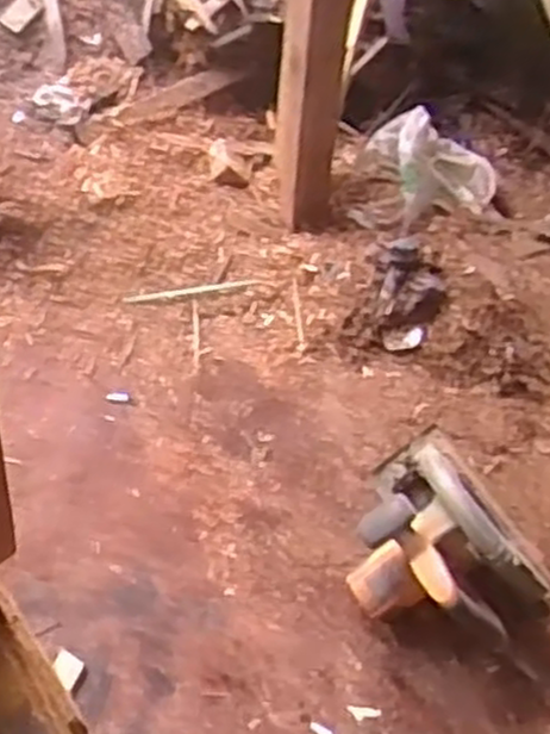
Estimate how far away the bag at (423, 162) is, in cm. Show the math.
Endpoints: (355, 173), (497, 173)
Actual size ≈ 27.0 cm
Apparent size = 497 − 355 = 142 px
Focal length ≈ 940 px
Distance from the camera = focal length × actual size / apparent size = 940 × 27.0 / 142 = 178.7 cm
